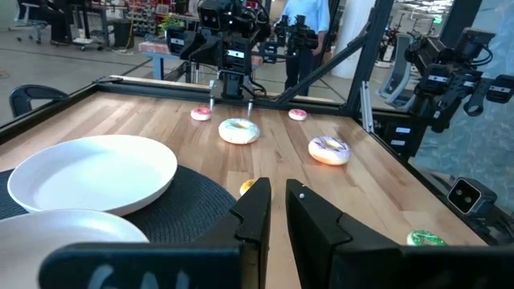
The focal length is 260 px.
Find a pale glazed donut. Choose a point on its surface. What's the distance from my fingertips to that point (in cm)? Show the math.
Where the fingertips would meet: at (283, 192), depth: about 11.0 cm
Pale glazed donut: at (329, 149), depth: about 49.5 cm
Ahead = object depth - fingertip depth = 49.5 - 11.0 = 38.5 cm
Right of the fingertips: about 12.4 cm
Down from the fingertips: about -1.5 cm
Distance = sqrt(ahead^2 + right^2 + down^2) = sqrt(38.5^2 + 12.4^2 + (-1.5)^2) = 40.5 cm
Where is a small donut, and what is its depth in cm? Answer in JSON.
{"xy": [297, 113], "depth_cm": 70.5}
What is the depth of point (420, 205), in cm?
41.8
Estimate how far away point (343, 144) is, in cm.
52.5
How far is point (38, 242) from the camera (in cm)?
24.9
